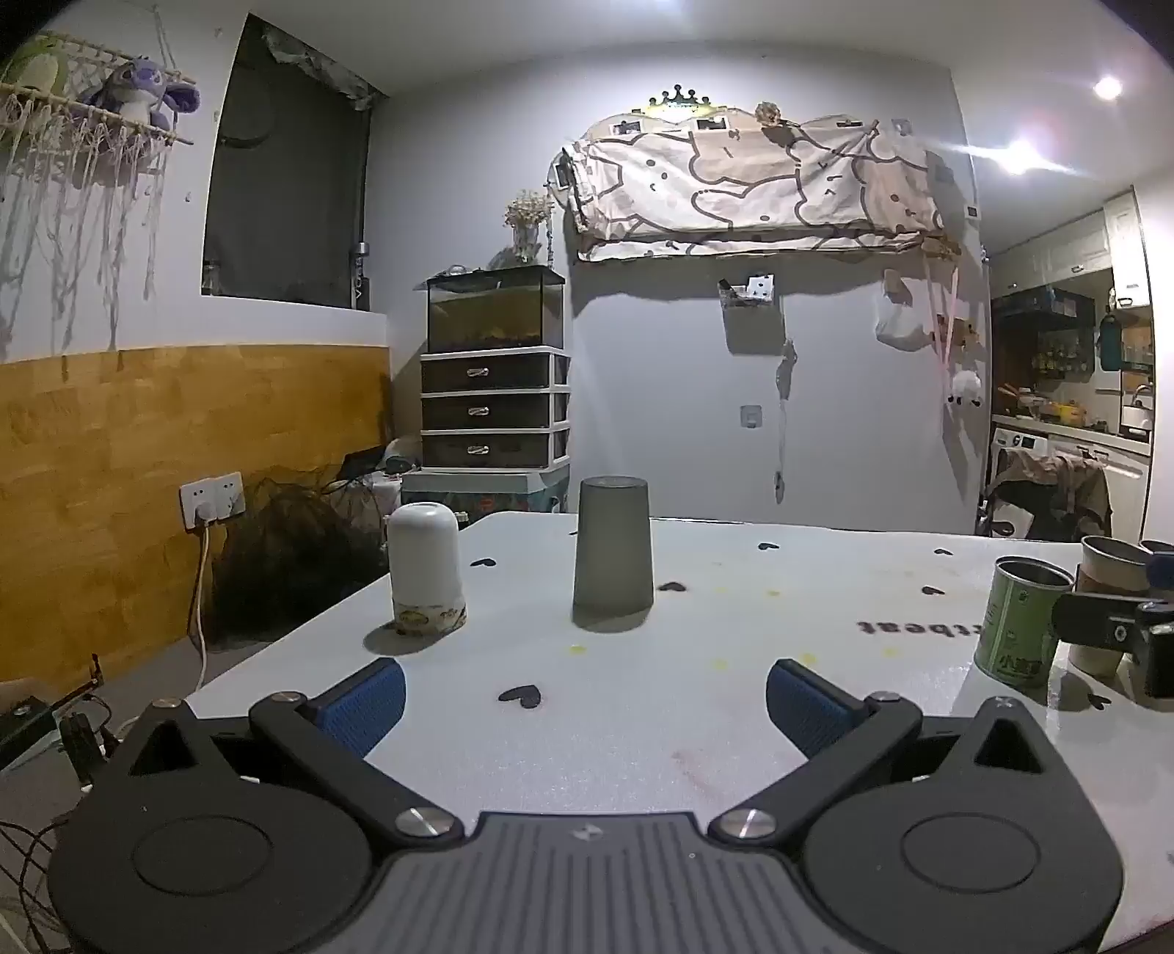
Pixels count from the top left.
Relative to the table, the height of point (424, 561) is 0.061 m.
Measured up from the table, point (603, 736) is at 0.000 m.
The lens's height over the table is 0.195 m.
